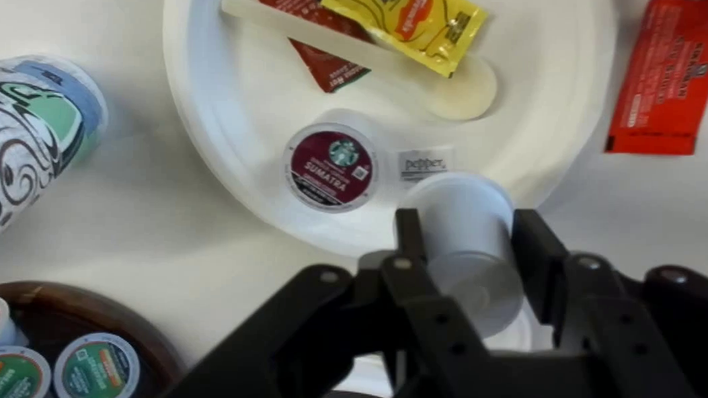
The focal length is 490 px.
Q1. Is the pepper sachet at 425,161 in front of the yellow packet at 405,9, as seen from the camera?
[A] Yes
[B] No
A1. B

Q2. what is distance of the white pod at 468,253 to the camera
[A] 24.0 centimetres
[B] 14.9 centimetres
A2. B

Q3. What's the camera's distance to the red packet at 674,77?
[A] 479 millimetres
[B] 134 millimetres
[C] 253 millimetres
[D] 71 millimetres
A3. C

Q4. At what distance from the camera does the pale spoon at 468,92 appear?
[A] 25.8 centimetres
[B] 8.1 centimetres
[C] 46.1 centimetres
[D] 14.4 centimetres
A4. A

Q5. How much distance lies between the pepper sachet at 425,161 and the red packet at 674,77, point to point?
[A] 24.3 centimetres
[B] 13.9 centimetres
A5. B

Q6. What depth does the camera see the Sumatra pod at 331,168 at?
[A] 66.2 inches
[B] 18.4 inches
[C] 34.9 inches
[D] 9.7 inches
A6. D

